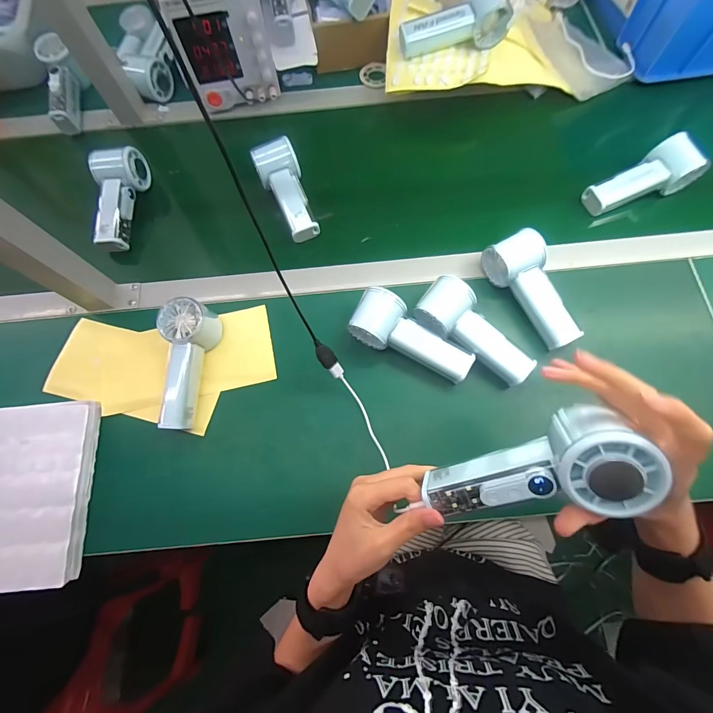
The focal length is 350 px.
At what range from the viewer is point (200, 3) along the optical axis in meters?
0.46

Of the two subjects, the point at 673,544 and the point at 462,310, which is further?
the point at 462,310

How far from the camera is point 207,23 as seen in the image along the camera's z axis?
47.7cm

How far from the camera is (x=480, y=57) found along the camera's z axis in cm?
52.7

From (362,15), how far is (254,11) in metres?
0.17

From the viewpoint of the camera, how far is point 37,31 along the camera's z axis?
1.960 ft

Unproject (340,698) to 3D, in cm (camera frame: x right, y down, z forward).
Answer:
(-1.2, 24.8, 25.2)

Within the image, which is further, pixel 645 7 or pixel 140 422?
pixel 645 7

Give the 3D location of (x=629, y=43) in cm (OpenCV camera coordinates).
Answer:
(46.0, -52.8, 58.7)

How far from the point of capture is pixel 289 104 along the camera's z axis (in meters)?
0.59

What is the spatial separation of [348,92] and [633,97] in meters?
0.50

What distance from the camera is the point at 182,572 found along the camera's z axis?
3.005ft

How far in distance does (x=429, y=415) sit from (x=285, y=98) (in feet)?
1.87

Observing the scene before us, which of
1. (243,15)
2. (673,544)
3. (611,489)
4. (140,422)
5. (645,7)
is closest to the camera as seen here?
(611,489)

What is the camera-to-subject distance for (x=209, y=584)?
0.96m

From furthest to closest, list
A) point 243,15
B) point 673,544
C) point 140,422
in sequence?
point 243,15
point 140,422
point 673,544

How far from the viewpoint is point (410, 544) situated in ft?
1.68

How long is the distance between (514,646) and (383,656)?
0.14m

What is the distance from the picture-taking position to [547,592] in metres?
0.48

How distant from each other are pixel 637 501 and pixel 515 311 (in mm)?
294

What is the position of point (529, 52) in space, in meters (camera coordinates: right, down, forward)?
(0.273, -0.480, 0.550)

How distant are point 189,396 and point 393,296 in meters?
0.27

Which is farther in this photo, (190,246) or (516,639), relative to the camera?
(190,246)
